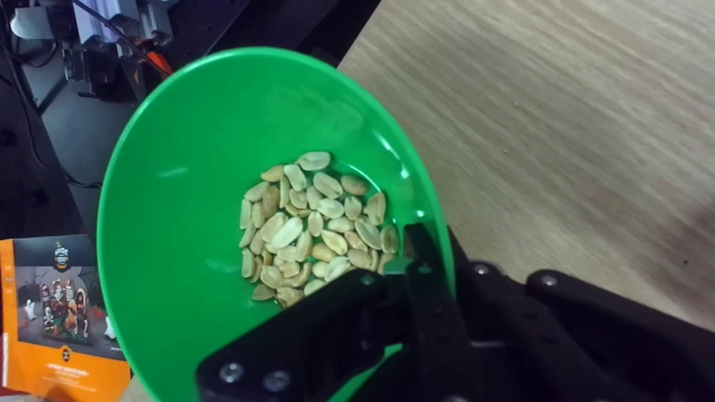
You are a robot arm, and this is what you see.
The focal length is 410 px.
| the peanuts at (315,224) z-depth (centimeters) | 19.7 |
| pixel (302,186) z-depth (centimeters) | 19.8 |
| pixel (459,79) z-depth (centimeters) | 20.5 |
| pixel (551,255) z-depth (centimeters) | 18.8 |
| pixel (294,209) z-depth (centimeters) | 19.9 |
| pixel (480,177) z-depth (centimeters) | 20.1 |
